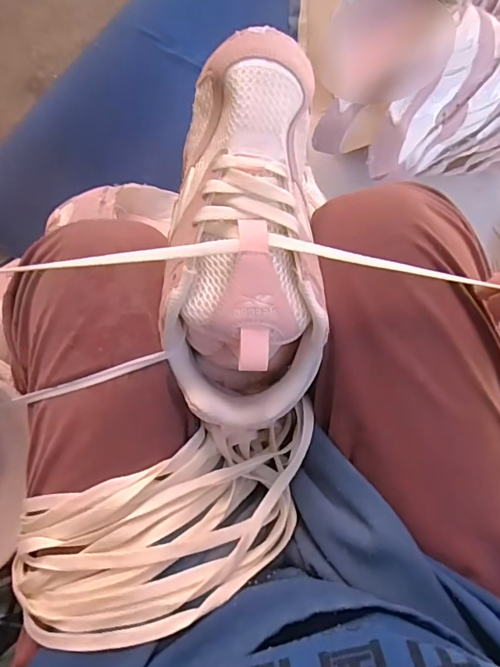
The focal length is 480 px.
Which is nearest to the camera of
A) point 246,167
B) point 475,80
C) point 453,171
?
point 246,167

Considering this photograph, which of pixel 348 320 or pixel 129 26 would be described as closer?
pixel 348 320

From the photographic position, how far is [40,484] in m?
0.29

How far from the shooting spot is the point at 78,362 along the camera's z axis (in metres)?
0.29

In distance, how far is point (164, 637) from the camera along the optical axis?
26.0 centimetres

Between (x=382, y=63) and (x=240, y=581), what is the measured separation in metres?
0.56

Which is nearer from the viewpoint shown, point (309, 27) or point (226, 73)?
point (226, 73)

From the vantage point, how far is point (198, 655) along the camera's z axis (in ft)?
0.83

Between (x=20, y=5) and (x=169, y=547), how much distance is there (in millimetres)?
780

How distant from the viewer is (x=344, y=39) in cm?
63.5

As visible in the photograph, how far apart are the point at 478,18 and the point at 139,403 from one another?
0.56 m

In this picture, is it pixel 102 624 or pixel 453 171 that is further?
pixel 453 171

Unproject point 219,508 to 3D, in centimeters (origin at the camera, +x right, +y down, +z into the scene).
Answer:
(-1.9, 10.9, 30.1)

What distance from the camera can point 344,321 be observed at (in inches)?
11.14

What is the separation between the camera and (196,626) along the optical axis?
26.4 cm

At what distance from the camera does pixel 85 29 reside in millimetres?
724

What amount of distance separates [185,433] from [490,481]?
18.1 cm

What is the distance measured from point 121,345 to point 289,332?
0.10 meters

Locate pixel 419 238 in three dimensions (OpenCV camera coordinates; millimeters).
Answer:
(97, -55, 276)

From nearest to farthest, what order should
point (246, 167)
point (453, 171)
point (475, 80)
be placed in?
point (246, 167)
point (475, 80)
point (453, 171)

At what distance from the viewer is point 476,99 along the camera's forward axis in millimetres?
547

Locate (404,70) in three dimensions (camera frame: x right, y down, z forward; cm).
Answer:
(17.1, -29.0, 53.2)

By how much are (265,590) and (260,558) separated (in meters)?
0.02
